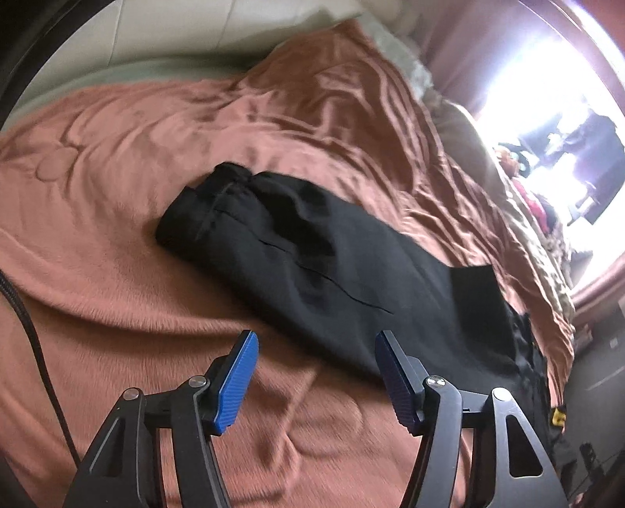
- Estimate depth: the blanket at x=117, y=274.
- 0.108 m.
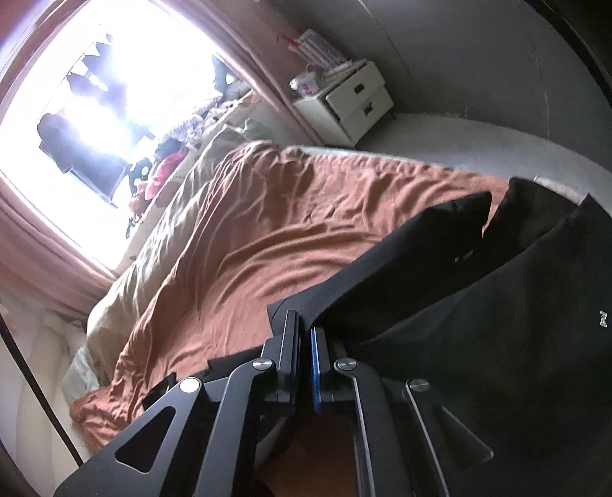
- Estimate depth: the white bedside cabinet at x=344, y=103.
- 1.071 m.
